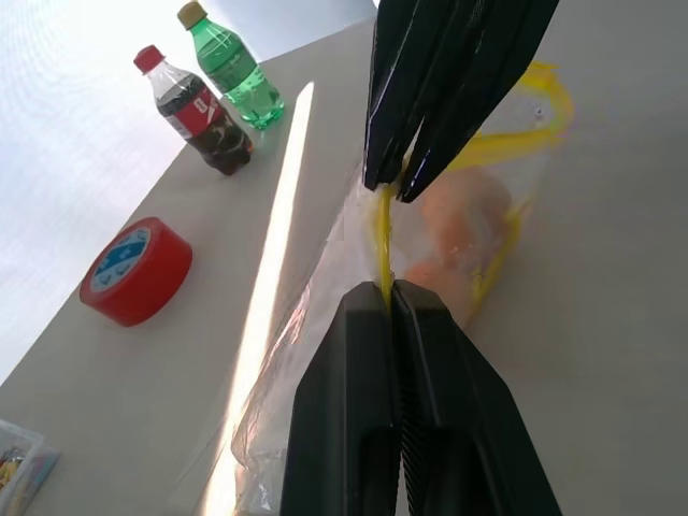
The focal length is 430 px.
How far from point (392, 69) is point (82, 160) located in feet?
2.71

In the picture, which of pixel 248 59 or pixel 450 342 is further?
pixel 248 59

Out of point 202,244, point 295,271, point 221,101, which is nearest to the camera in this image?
point 295,271

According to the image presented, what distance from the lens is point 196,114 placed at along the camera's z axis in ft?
1.52

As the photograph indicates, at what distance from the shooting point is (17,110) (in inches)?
26.42

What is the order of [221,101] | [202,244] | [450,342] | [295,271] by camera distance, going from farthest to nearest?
[221,101] → [202,244] → [295,271] → [450,342]

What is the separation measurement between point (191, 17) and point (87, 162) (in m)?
0.42

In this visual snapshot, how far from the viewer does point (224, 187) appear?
0.52 metres

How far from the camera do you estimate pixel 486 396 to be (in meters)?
0.06

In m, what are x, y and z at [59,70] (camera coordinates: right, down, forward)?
(-0.473, -0.319, 0.710)

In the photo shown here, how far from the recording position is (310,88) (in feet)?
1.85

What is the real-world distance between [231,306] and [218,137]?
22.5 cm

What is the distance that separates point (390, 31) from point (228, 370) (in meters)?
0.28

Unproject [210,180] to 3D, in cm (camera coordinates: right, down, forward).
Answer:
(-17.0, -10.4, 55.2)

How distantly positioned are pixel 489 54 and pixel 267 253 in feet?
1.05

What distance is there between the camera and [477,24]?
76 mm

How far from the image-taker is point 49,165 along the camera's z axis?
71.0 centimetres

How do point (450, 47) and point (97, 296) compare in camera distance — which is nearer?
point (450, 47)

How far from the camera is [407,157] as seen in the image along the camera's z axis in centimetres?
9.5

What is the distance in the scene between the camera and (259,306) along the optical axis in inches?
13.36

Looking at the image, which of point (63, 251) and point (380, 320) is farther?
point (63, 251)

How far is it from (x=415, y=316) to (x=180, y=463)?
26.7 cm

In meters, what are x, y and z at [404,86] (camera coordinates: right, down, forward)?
(0.012, -0.034, 0.082)
